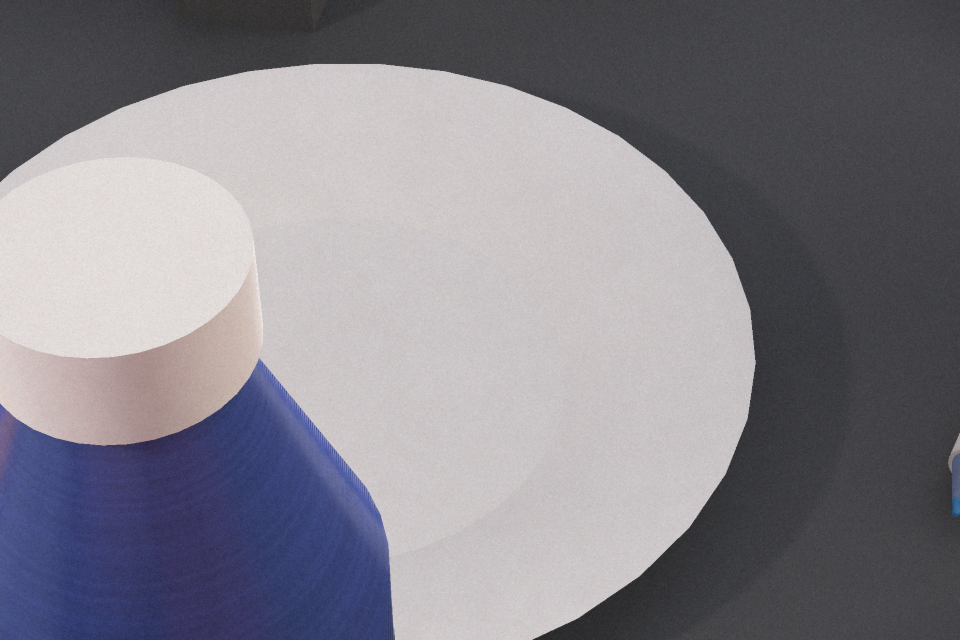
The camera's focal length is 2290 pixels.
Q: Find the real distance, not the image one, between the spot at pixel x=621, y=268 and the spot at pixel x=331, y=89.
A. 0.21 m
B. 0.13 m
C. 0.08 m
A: C. 0.08 m
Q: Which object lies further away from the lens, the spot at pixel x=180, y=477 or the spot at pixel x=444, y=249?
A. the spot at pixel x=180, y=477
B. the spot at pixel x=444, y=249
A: B. the spot at pixel x=444, y=249
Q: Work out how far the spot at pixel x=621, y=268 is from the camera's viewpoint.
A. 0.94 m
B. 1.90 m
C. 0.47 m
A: C. 0.47 m
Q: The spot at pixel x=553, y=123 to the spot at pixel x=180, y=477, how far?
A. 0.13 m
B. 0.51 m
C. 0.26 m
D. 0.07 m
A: C. 0.26 m
